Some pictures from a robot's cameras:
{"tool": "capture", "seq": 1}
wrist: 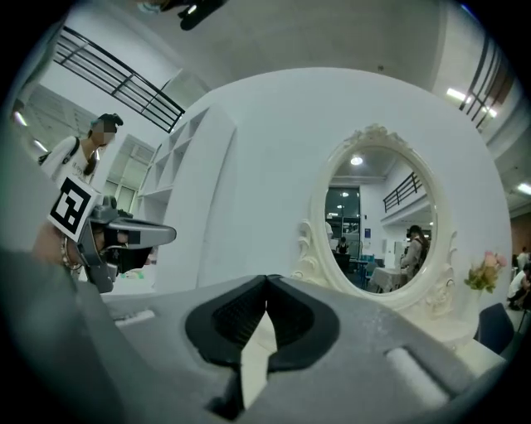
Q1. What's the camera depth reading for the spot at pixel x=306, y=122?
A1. 60.9cm, roughly.

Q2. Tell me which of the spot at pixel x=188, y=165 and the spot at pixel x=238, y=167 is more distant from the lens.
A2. It would be the spot at pixel x=238, y=167.

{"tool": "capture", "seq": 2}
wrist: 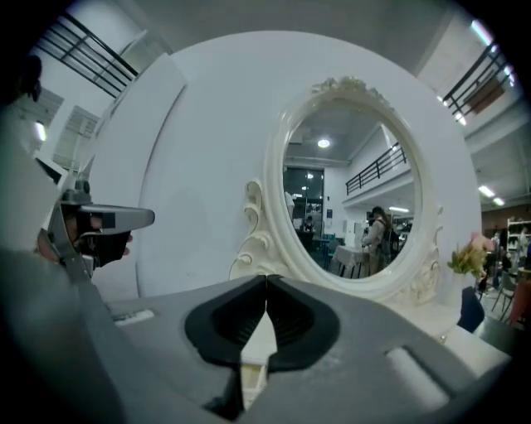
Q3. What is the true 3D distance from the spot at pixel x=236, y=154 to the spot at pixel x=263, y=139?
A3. Roughly 10.0cm.

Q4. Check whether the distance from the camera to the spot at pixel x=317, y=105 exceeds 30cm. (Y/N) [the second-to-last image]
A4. Y

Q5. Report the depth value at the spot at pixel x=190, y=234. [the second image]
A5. 36.9cm, roughly.

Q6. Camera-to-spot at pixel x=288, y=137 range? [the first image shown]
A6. 63.1cm from the camera.

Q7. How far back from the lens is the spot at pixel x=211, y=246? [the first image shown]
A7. Roughly 65.1cm from the viewpoint.

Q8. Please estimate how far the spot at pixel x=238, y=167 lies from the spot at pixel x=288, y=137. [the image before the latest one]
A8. Straight line: 33.6cm.

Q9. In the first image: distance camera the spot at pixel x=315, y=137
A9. Around 56.1cm.

